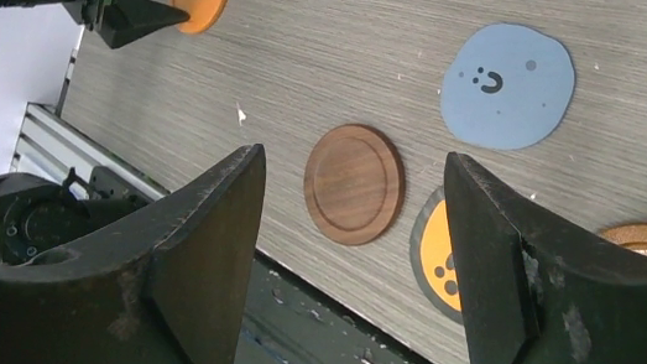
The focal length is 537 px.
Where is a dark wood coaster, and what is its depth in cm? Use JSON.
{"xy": [353, 182], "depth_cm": 39.8}
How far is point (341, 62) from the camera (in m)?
0.426
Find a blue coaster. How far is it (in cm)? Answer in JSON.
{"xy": [507, 83], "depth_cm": 34.4}
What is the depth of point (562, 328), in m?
0.063
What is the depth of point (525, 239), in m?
0.085
